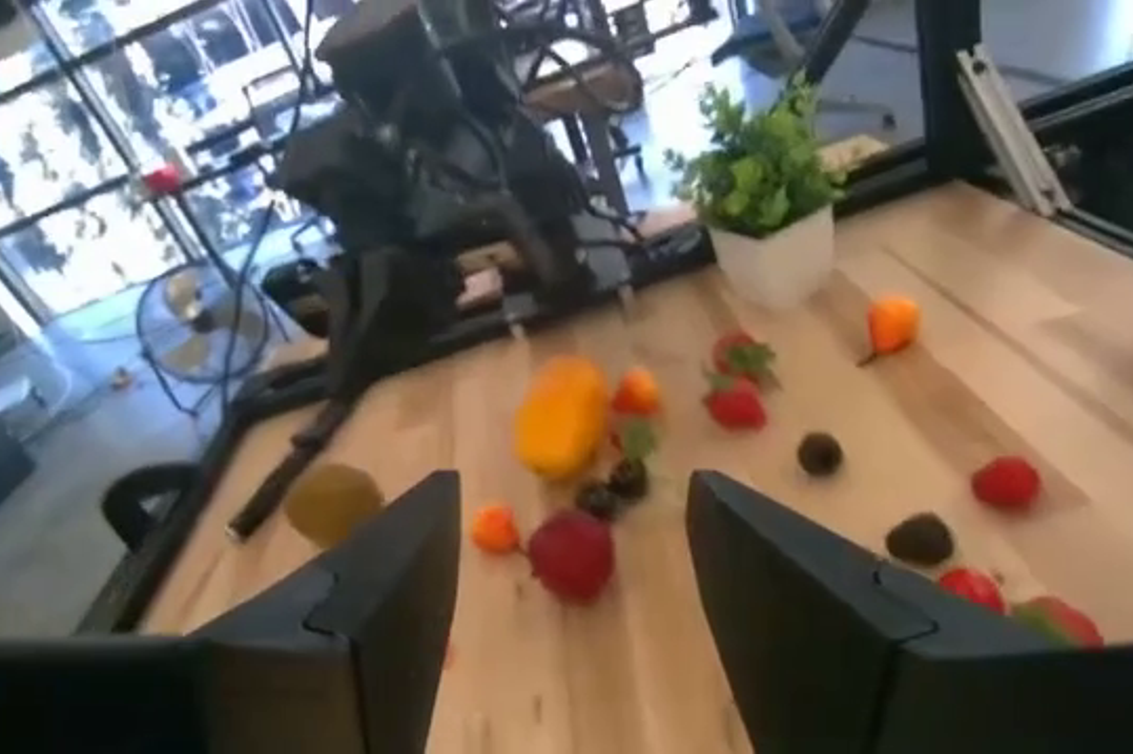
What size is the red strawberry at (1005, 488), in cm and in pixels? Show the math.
Actual size ~ 2.4 cm
Endpoints: (1005, 456), (1005, 509)
Apparent size = 509 - 456 = 53 px
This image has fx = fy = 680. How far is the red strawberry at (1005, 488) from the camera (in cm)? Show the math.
Distance = focal length * actual size / apparent size = 680 * 2.4 / 53 = 30.8 cm
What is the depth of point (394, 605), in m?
0.07
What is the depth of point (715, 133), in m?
0.47
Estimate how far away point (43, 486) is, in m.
3.15
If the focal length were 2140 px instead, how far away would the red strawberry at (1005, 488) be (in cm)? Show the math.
Distance = focal length * actual size / apparent size = 2140 * 2.4 / 53 = 96.9 cm
